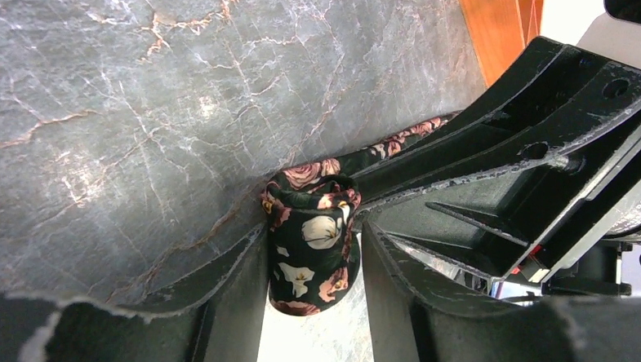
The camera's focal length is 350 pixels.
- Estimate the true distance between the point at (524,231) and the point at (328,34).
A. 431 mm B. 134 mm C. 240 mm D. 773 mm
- B
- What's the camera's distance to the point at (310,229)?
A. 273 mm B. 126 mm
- B
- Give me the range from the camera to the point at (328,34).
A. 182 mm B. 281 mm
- A
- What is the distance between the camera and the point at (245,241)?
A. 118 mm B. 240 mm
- A
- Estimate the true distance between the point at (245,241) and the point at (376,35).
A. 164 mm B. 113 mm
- A
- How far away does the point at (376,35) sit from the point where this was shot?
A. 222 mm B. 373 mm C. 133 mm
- A
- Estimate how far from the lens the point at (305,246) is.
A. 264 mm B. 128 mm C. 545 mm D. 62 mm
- B
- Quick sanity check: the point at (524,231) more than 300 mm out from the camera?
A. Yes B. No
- B
